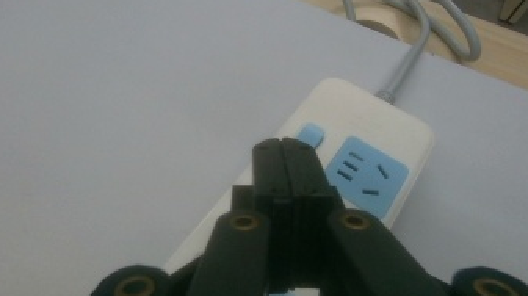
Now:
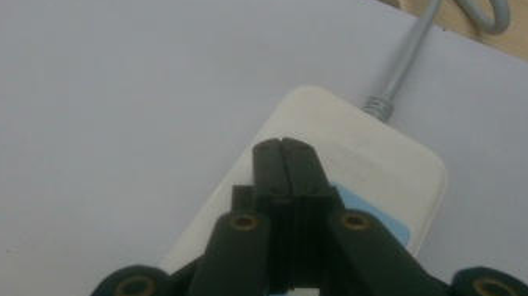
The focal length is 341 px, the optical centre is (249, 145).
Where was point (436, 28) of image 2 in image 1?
[426, 54]
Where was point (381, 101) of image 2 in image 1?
[387, 93]
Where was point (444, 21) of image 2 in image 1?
[432, 50]
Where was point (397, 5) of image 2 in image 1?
[396, 37]
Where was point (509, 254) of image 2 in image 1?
[487, 207]
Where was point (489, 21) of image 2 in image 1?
[466, 51]
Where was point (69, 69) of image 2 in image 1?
[155, 70]
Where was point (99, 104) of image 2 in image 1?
[177, 93]
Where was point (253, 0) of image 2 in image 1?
[289, 30]
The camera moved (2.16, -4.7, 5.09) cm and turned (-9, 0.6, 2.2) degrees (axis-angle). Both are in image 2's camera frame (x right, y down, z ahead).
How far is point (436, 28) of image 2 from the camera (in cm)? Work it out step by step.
Match in image 1: (426, 54)
Lens distortion: small
With the camera's turn undone = (426, 54) rotated by (9, -0.6, -2.2) degrees = (427, -13)
Shift in y = -13 − 28 = -41 px
Pixels from centre = -13 − 145 = -158 px
Depth = (focal length × move down − pixels from centre × move ahead) ÷ shift = (341 × (-4.7) − (-158) × 5.09) ÷ (-41) = (-1602.7 − (-804.22)) ÷ (-41) = -798.48 ÷ (-41) = 19.5 cm
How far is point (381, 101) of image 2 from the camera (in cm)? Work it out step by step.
Match in image 1: (387, 93)
Lens distortion: small
With the camera's turn undone = (387, 93) rotated by (9, -0.6, -2.2) degrees = (385, 31)
Shift in y = 31 − 101 = -70 px
Pixels from centre = 31 − 145 = -114 px
Depth = (focal length × move down − pixels from centre × move ahead) ÷ shift = (341 × (-4.7) − (-114) × 5.09) ÷ (-70) = (-1602.7 − (-580.26)) ÷ (-70) = -1022.44 ÷ (-70) = 14.6 cm
